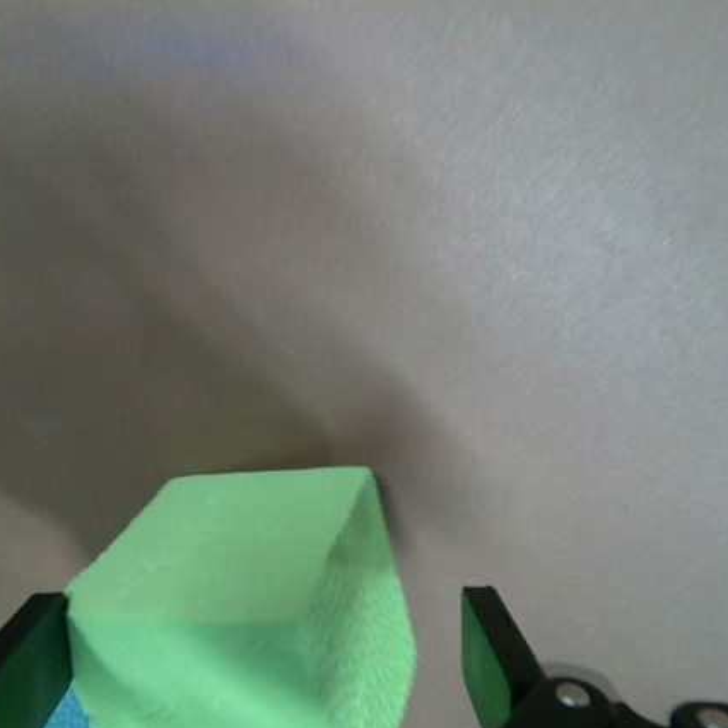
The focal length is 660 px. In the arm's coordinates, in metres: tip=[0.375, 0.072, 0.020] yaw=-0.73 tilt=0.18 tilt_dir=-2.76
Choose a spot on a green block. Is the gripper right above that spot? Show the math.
Green block: pixel (241, 631)
Where the gripper would land: (268, 597)
Offset right in the picture: about 0.001 m
Offset up in the picture: about 0.020 m (measured in the arm's xy plane; from this camera angle, the point appears below the landing spot)
Picture right, in the arm's axes = (cos(yaw), sin(yaw)) = (cos(-0.73), sin(-0.73)) = (0.745, -0.667)
Picture up, in the arm's axes = (-sin(yaw), cos(yaw)) = (0.667, 0.745)
Move = offset right * picture right + offset up * picture up = 0.001 * (0.745, -0.667) + 0.020 * (0.667, 0.745) = (0.014, 0.014) m
Goal = tip + move = (0.375, 0.072) + (0.014, 0.014) = (0.389, 0.086) m
Length of the move = sqrt(0.014^2 + 0.014^2) = 0.01980 m
Lined up (within 0.02 m)? 0.01980 < 0.02, so yes
